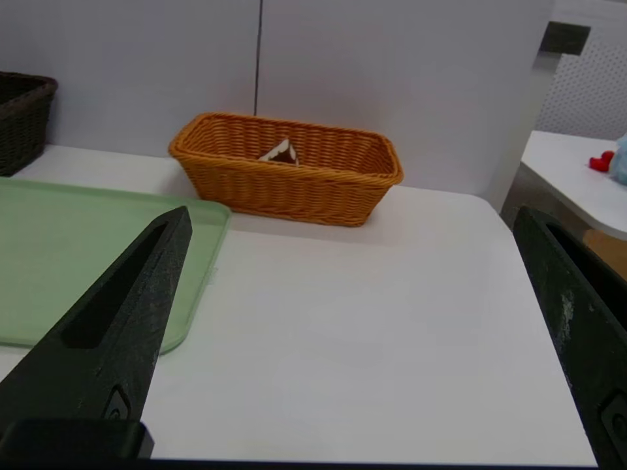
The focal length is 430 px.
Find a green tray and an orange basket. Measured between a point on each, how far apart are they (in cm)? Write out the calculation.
Green tray: pixel (7, 243), depth ≈ 44.0 cm
Orange basket: pixel (326, 191), depth ≈ 52.4 cm
Gap in the image plane ≈ 34.2 cm
Depth gap = 52.4 - 44.0 = 8.4 cm
Straight-line distance = sqrt(gap in the image plane^2 + depth gap^2) = sqrt(34.2^2 + 8.4^2) = 35.2 cm
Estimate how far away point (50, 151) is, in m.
0.671
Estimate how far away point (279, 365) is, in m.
0.350
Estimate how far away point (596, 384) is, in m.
0.080
